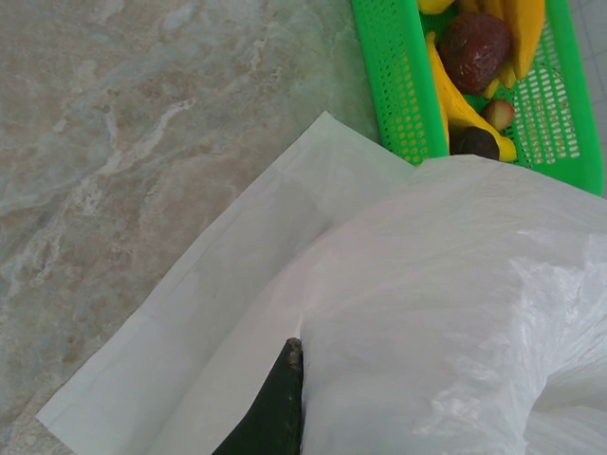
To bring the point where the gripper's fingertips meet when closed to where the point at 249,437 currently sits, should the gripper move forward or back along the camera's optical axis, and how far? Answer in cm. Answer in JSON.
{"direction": "back", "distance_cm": 3.4}

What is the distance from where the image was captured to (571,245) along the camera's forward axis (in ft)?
0.475

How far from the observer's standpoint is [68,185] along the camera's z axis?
246mm

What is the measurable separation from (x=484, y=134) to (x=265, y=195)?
0.236m

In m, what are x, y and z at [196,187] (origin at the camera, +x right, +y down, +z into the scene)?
(-0.082, -0.033, 0.287)

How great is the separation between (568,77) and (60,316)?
0.536 metres

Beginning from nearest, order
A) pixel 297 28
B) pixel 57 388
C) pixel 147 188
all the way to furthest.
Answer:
pixel 57 388, pixel 147 188, pixel 297 28

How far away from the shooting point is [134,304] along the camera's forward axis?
10.06 inches

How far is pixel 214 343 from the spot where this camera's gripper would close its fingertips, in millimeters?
201

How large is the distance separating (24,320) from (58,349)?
0.026 metres

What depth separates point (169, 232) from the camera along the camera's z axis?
27.3cm

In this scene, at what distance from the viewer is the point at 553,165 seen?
1.420 ft

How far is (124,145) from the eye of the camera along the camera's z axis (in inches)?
10.49

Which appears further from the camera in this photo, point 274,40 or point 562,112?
point 562,112

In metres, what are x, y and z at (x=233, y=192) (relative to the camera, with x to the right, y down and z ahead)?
(-0.056, -0.029, 0.301)

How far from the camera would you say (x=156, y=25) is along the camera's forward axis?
28.9cm

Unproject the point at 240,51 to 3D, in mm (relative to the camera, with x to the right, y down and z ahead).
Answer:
(-54, -155, 322)

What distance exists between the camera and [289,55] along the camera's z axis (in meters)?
0.346

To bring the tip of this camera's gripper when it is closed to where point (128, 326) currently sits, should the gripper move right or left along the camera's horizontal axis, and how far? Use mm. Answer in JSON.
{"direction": "left", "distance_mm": 120}

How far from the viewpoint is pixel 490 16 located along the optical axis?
383 millimetres

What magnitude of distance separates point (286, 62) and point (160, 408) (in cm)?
30.4

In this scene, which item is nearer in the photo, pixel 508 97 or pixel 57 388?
pixel 57 388

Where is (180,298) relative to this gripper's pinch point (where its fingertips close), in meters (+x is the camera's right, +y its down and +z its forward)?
(-0.090, 0.017, 0.175)

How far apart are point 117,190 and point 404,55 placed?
0.249 m

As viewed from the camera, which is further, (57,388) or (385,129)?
(385,129)

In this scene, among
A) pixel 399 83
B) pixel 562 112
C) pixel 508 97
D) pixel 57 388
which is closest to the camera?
pixel 57 388

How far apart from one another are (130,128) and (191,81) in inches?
2.52
